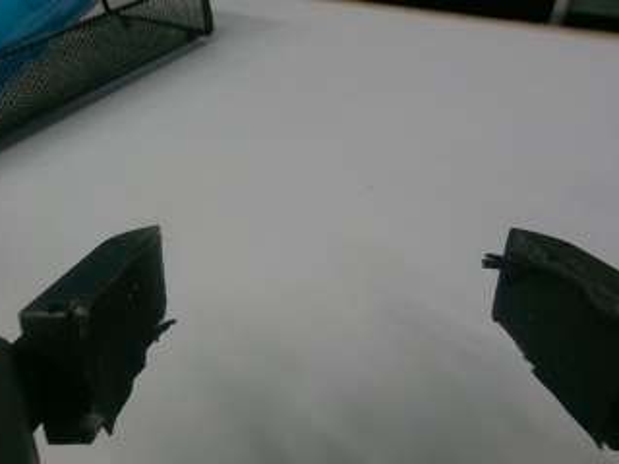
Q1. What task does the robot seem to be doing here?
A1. No clear task can be made out, as the gripper is just held open over an empty part of the white surface.

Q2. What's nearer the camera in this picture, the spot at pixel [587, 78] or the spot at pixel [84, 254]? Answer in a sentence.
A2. The spot at pixel [84, 254] is nearer the lens.

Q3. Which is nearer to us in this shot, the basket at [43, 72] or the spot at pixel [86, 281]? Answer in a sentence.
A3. The closer one is the spot at pixel [86, 281].

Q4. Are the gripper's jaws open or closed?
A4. The jaws are open, with nothing held between them.

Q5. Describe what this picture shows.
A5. Two dark, worn gripper jaws are spread apart over a plain white surface, with part of a black mesh container holding something blue at the upper left.

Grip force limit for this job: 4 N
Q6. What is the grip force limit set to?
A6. 4 N

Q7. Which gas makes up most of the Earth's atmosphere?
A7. Nitrogen

